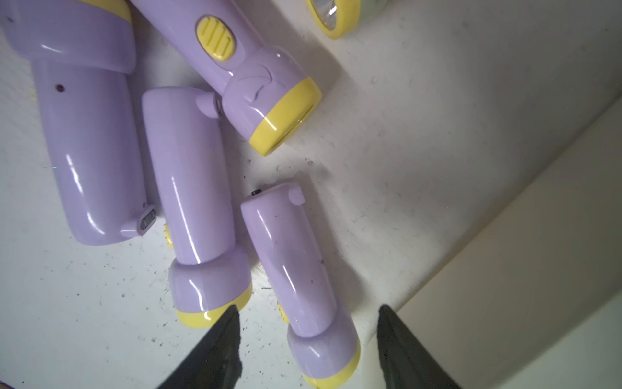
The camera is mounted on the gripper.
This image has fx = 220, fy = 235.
Input: What lateral correction lines the TCP up with the lilac flashlight near (296, 262)?
Output: Left 0.008 m.
Input: What's the depth to the lilac flashlight near (296, 262)?
Output: 0.125 m.
